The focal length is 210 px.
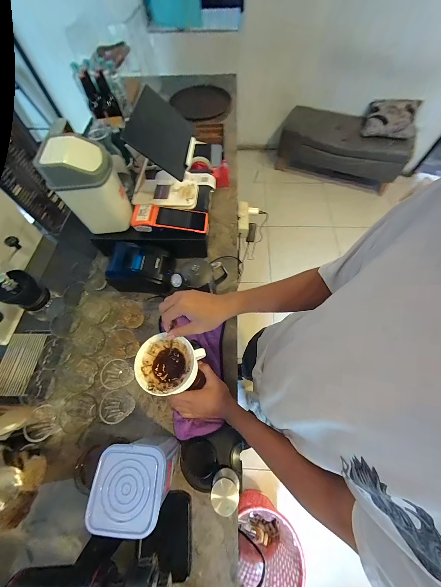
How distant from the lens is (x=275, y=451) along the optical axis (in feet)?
1.254

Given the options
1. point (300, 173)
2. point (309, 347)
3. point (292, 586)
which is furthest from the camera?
point (300, 173)

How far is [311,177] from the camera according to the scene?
2.243 m

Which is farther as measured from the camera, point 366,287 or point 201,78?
point 201,78

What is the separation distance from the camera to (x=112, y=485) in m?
0.321

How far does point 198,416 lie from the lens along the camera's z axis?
0.505 m

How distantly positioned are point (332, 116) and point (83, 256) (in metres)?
2.289

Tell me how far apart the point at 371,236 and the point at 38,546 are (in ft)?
2.685

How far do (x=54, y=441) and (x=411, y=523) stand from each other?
65.5 cm

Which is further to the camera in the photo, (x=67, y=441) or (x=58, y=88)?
(x=58, y=88)

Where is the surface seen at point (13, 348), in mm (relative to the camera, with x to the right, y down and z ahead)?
(-548, 146, 560)

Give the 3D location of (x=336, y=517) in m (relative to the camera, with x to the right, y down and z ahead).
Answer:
(0.162, 0.314, 0.296)

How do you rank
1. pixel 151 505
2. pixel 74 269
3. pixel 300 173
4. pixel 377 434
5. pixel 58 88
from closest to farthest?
1. pixel 377 434
2. pixel 151 505
3. pixel 74 269
4. pixel 58 88
5. pixel 300 173

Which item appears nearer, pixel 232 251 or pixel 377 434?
pixel 377 434

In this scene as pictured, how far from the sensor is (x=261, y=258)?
2.180 m

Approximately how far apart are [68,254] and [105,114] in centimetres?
69.8

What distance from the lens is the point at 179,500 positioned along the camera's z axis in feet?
1.479

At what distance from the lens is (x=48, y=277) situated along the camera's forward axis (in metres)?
0.693

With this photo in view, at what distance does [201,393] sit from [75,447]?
0.344m

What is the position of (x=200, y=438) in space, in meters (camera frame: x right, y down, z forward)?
(-0.046, 0.340, 0.495)

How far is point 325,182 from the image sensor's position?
2.280 meters

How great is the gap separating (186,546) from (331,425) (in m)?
0.444

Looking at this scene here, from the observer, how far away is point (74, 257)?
72.8cm
